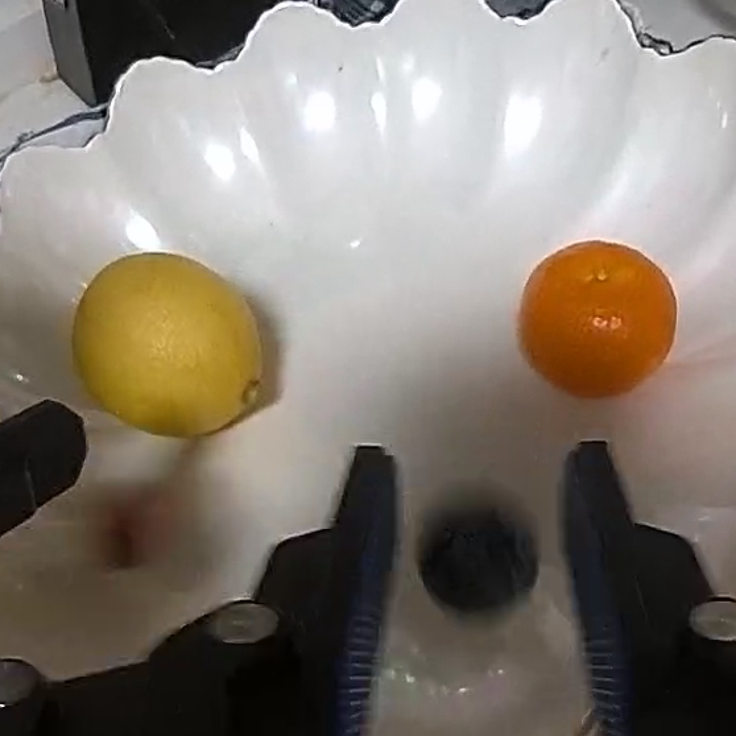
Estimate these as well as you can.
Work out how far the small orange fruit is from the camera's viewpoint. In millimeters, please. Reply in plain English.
The photo places the small orange fruit at a depth of 222 millimetres.
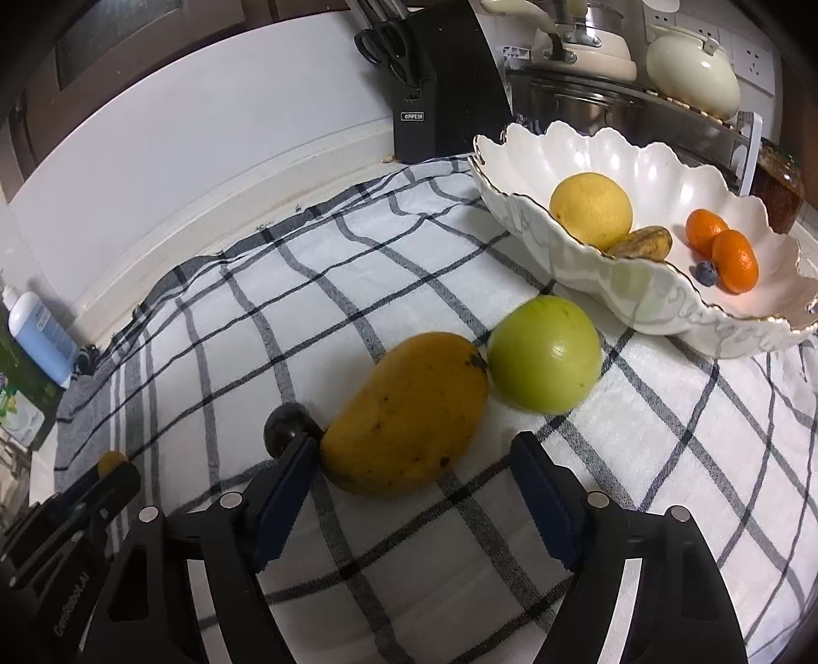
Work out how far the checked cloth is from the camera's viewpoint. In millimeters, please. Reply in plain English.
The photo places the checked cloth at a depth of 96 millimetres.
